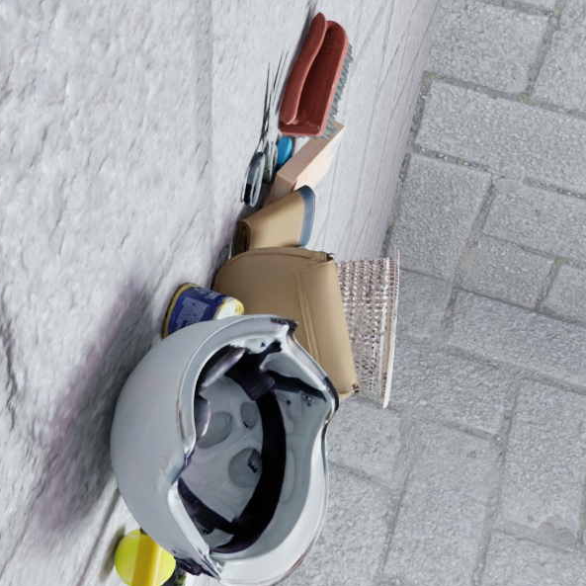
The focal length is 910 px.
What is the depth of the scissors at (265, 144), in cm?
103.2
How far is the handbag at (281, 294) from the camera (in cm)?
104.4
